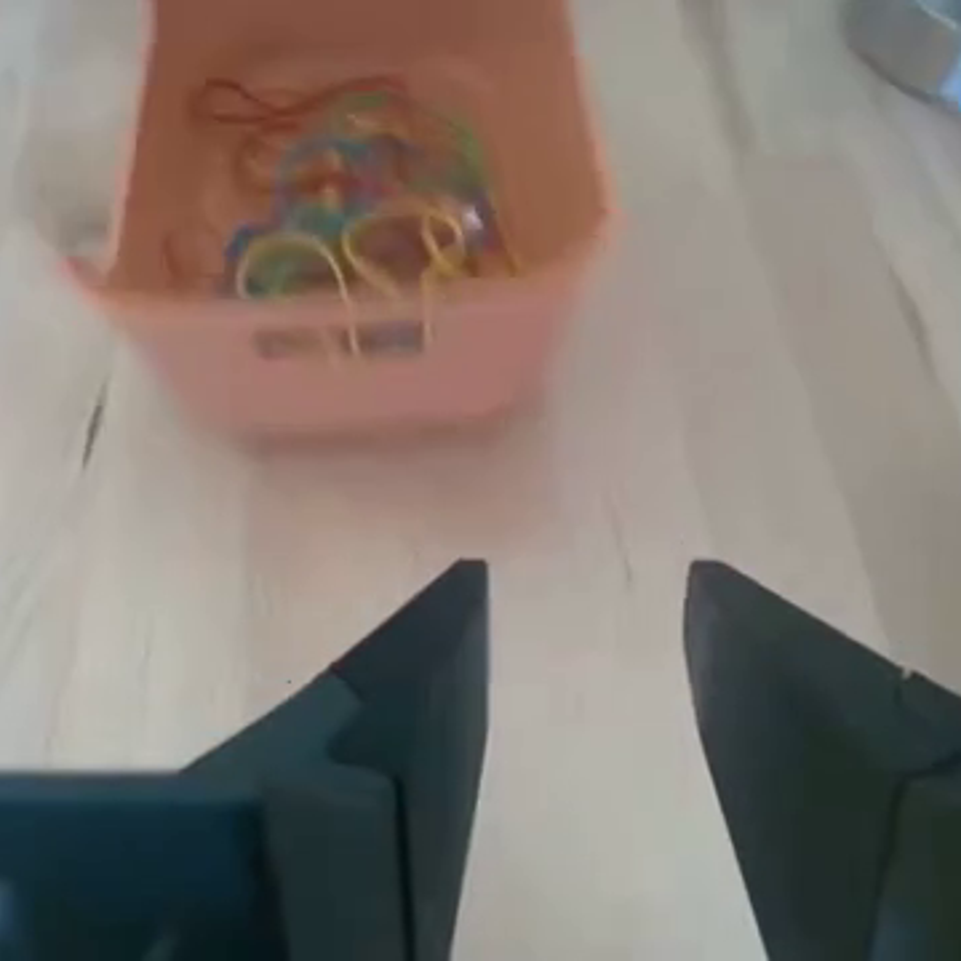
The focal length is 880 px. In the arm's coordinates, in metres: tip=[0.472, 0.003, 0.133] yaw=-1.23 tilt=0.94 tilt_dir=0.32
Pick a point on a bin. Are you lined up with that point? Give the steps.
Bin: at (351, 340)
Where the gripper would land, going straight down: (528, 846)
Error right in the image ~ -0.048 m
Error up in the image ~ 0.106 m
Image right, in the arm's axes = (cos(yaw), sin(yaw)) = (cos(-1.23), sin(-1.23)) = (0.334, -0.942)
Image up, in the arm's axes = (-sin(yaw), cos(yaw)) = (0.942, 0.334)
Move = error right * image right + error up * image up = -0.048 * (0.334, -0.942) + 0.106 * (0.942, 0.334) = (0.084, 0.081) m
Goal = tip + move = (0.472, 0.003) + (0.084, 0.081) = (0.556, 0.084) m
Distance to move = sqrt(0.084**2 + 0.081**2) = 0.117 m
Lined up (within 0.02 m)? 0.117 >= 0.02, so no
